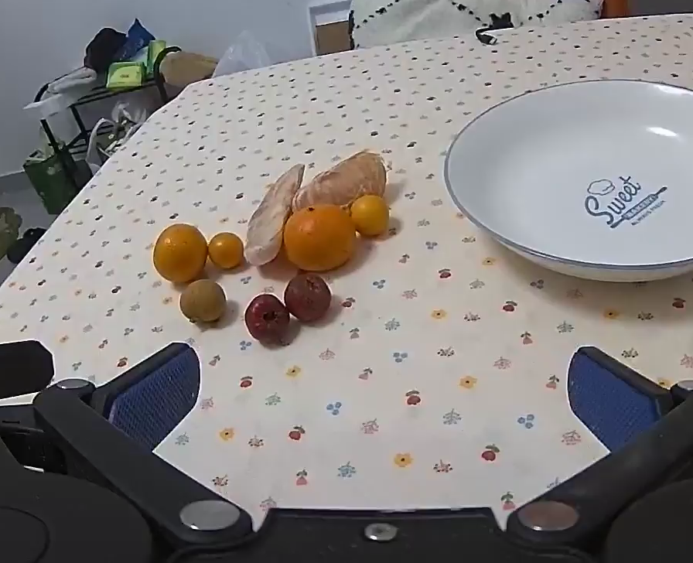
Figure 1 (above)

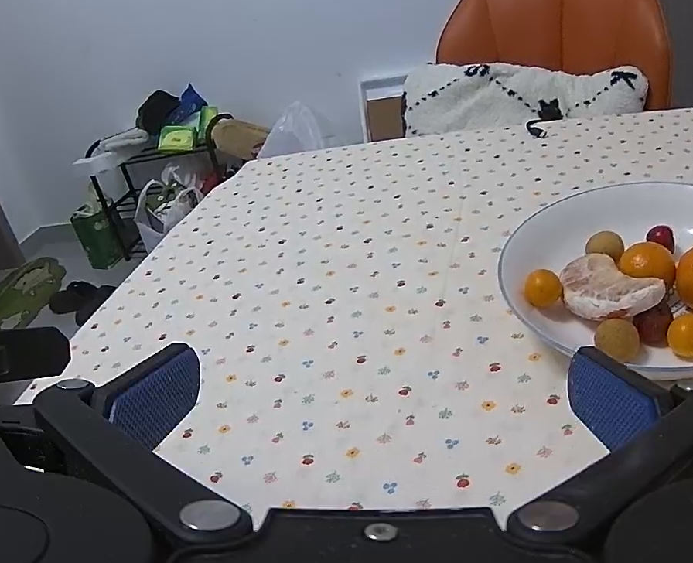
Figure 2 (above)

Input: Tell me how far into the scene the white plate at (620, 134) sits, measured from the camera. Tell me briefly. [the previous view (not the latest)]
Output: Depth: 35.3 centimeters.
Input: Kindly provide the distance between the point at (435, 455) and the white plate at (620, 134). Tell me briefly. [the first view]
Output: Estimated: 25.7 centimeters.
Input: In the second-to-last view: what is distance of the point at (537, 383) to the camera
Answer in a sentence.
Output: The camera is 24.6 centimeters from the point at (537, 383).
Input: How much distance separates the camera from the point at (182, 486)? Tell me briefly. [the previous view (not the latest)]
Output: Close to 6.5 centimeters.
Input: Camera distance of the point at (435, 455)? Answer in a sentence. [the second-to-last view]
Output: It's about 23.3 centimeters away.
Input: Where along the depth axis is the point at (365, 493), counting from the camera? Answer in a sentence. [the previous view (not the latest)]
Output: I'd estimate 22.8 centimeters.
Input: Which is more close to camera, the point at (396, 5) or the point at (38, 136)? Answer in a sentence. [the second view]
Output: The point at (396, 5) is nearer.
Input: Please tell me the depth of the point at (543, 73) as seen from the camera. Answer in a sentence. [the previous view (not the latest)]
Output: The camera is 48.5 centimeters from the point at (543, 73).
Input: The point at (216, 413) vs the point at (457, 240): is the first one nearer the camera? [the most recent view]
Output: Yes.
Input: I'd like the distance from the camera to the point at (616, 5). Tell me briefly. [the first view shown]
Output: Depth: 77.6 centimeters.
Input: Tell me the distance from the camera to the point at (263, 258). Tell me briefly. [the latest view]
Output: Estimated at 52.5 centimeters.
